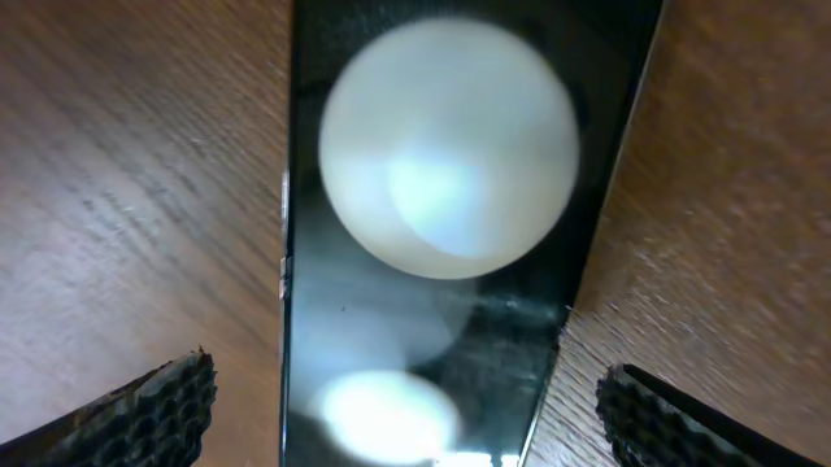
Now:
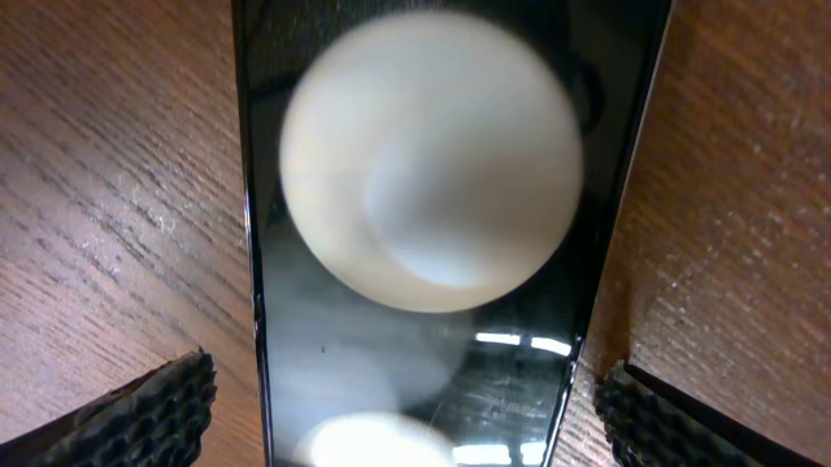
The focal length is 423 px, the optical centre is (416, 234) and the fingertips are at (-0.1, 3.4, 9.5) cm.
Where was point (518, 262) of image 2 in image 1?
[520, 237]
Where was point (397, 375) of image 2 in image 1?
[407, 337]
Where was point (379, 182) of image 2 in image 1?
[405, 165]
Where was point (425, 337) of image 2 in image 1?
[433, 302]
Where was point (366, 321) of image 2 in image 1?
[383, 285]
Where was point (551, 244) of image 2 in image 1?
[548, 222]
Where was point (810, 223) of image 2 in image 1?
[764, 217]
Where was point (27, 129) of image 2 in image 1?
[88, 100]
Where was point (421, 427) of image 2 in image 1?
[426, 386]
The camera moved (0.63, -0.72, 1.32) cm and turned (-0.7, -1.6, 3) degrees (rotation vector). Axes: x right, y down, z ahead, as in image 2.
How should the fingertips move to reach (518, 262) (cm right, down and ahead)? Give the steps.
Same point in image 1: (520, 237)
Lens distortion: small
Corrected for the turn = (520, 237) rotated by (0.7, 1.6, -3) degrees = (532, 226)
Shift in y = 226 - 262 = -36 px
Pixels from centre = 226 - 234 = -8 px
Depth = (focal length * move down - pixels from centre * move ahead) / shift = (423 * (-0.72) - (-8) * 1.32) / (-36) = (-304.56 - (-10.56)) / (-36) = -294 / (-36) = 8.2 cm
Right of the camera = (x - centre x) * depth / focal length = (518 - 416) * 8.2 / 423 = 2.0 cm
Down from the camera = (y - centre y) * depth / focal length = (262 - 234) * 8.2 / 423 = 0.5 cm
From the fingertips = (right, down, depth) - fingertips = (2.0, 0.5, 8.2) - (-0.1, 3.4, 9.5) = (2.1, -2.9, -1.3) cm
Would closing now pinch that exact spot? no
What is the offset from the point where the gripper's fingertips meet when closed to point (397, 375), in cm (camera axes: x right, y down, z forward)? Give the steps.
Same point in image 1: (407, 337)
Lens distortion: small
Corrected for the turn = (407, 337) rotated by (0.7, 1.6, -3) degrees = (424, 332)
Shift in y = 332 - 375 = -43 px
Pixels from centre = 332 - 234 = 98 px
Depth = (focal length * move down - pixels from centre * move ahead) / shift = (423 * (-0.72) - 98 * 1.32) / (-43) = (-304.56 - 129.36) / (-43) = -433.92 / (-43) = 10.1 cm
Right of the camera = (x - centre x) * depth / focal length = (397 - 416) * 10.1 / 423 = -0.5 cm
Down from the camera = (y - centre y) * depth / focal length = (375 - 234) * 10.1 / 423 = 3.4 cm
From the fingertips = (right, down, depth) - fingertips = (-0.5, 3.4, 10.1) - (-0.1, 3.4, 9.5) = (-0.4, 0.0, 0.6) cm
Would closing now pinch that exact spot? maybe
